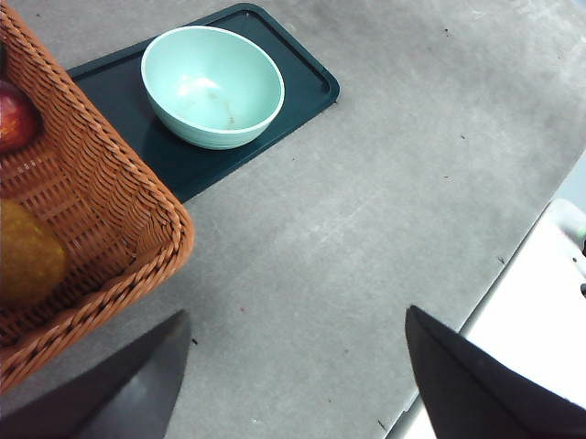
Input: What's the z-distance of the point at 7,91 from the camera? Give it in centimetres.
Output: It's roughly 28.8cm from the lens.
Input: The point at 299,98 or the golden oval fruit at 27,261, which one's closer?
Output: It's the golden oval fruit at 27,261.
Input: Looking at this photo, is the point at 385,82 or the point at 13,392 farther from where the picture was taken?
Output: I think the point at 385,82.
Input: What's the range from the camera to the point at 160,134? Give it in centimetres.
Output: Maybe 38.6cm.
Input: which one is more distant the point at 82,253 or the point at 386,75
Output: The point at 386,75, it's more distant.
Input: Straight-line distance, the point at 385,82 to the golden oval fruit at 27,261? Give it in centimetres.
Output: Approximately 42.4cm.
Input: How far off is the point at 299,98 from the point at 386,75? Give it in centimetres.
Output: Somewhere around 13.6cm.
